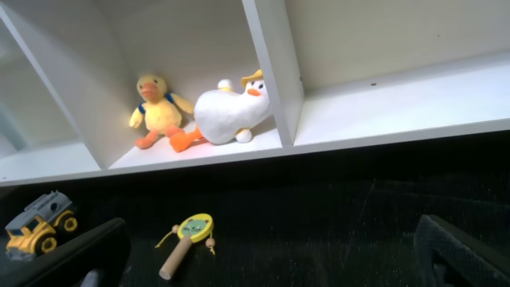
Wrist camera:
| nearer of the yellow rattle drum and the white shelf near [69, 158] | The yellow rattle drum. |
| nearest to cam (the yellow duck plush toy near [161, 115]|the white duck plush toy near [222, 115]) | The white duck plush toy. |
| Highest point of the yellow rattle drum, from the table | 22 mm. |
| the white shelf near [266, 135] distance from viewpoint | 353 mm. |
